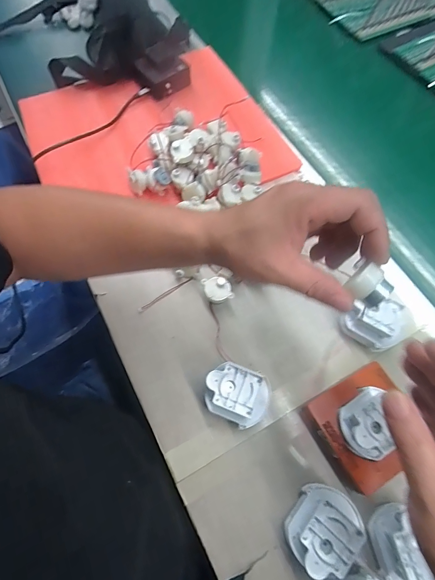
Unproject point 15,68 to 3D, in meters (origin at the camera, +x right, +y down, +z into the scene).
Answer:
(-0.429, -0.469, 0.701)

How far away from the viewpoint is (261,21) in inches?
47.89

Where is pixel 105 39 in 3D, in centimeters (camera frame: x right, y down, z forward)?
(-19.0, -42.4, 56.0)

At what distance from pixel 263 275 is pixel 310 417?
0.685 ft

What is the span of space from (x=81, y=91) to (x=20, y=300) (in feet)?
1.292

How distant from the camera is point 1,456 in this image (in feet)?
0.737

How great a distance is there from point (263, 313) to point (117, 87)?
18.67 inches

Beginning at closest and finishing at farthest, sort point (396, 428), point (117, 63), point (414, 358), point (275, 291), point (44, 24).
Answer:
point (396, 428) → point (414, 358) → point (275, 291) → point (117, 63) → point (44, 24)

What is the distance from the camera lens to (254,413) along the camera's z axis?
0.350 metres

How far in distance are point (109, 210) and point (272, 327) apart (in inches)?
9.60

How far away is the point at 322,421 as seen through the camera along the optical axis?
13.82 inches

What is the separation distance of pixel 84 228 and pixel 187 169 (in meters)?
0.232

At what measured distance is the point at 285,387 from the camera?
38.8cm

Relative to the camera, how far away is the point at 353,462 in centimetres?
33.7

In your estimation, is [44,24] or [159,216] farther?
[44,24]

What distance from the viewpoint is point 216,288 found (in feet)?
1.358

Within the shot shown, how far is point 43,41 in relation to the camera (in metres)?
0.682

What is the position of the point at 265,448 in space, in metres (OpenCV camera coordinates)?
(0.053, 0.174, 0.363)

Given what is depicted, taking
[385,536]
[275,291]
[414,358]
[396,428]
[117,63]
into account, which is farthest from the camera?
[117,63]

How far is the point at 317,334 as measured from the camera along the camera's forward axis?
0.420 m

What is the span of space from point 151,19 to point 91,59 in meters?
0.128

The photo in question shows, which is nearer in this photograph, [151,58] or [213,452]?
[213,452]

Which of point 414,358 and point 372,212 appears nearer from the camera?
point 372,212
